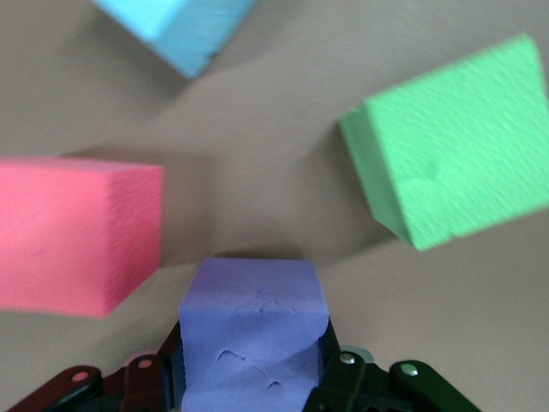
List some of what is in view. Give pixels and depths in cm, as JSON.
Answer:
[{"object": "purple block", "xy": [253, 322], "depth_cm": 12.7}, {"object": "green cube", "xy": [450, 171], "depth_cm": 12.0}, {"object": "red block", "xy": [73, 232], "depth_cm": 12.6}]

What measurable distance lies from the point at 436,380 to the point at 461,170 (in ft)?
0.235

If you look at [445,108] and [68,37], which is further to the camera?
[68,37]

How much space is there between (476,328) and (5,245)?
0.240 meters

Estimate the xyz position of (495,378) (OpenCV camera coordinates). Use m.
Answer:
(0.133, 0.104, 0.200)

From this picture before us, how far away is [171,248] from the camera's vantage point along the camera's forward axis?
18.9cm

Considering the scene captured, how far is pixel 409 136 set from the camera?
11.9 centimetres

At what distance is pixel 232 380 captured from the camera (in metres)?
0.131

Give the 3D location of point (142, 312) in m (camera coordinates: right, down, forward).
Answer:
(-0.079, 0.062, 0.195)

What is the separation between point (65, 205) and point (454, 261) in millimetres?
195

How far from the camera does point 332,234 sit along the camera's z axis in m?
0.185

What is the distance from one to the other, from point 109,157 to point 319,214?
0.392ft

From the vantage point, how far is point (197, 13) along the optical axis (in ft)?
0.422

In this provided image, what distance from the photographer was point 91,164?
156mm

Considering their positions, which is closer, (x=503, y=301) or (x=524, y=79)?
(x=524, y=79)

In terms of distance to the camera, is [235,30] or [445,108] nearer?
[445,108]

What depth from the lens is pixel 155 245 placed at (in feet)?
0.595

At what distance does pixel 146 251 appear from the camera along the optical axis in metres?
0.168
